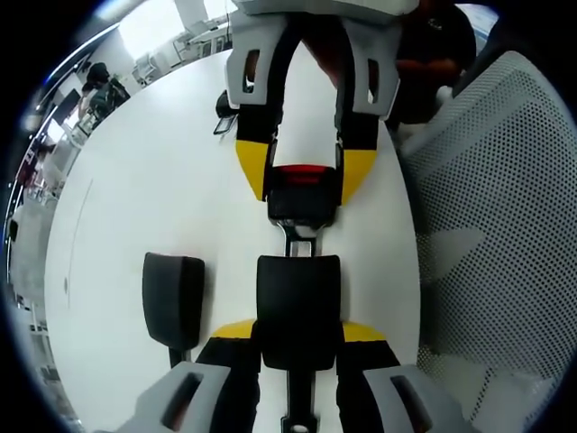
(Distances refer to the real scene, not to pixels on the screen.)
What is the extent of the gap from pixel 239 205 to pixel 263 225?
0.098 ft

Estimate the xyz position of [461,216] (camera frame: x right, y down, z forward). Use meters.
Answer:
(0.127, -0.011, 0.108)

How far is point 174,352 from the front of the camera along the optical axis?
107 millimetres

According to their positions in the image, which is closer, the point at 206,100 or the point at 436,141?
the point at 436,141

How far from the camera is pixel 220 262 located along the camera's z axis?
0.143 meters

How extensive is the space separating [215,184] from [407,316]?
20.2 centimetres

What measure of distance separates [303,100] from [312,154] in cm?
9.5

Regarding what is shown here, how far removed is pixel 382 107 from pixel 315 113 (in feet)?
0.406

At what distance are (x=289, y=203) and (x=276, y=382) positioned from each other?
135 mm

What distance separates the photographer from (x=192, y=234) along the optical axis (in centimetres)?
15.3

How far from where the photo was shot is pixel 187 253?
0.486 feet

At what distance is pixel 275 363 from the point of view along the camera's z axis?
9.7cm

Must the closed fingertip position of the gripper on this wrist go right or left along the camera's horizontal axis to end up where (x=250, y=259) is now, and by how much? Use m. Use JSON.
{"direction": "left", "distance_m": 0.040}

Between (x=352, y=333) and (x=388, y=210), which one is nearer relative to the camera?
(x=352, y=333)

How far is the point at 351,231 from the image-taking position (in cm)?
14.3

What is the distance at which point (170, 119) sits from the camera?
222mm

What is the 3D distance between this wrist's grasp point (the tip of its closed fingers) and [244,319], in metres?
0.046

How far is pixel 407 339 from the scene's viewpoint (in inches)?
4.41

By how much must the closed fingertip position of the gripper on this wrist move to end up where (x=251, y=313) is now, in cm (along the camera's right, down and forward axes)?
(-3.7, 0.4, 1.4)

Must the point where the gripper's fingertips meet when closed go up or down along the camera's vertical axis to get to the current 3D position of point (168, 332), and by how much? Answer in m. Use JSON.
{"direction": "down", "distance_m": 0.019}

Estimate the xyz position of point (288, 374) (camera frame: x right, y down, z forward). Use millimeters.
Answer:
(-5, 93, 97)

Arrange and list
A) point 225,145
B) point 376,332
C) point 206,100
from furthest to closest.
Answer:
point 206,100
point 225,145
point 376,332

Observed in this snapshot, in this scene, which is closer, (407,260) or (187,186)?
(407,260)

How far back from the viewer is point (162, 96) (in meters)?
0.267

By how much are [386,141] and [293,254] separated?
5.91 inches

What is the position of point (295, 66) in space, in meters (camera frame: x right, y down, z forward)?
(-0.004, -0.279, 0.238)

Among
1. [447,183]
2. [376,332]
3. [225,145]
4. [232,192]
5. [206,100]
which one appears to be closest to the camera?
[376,332]
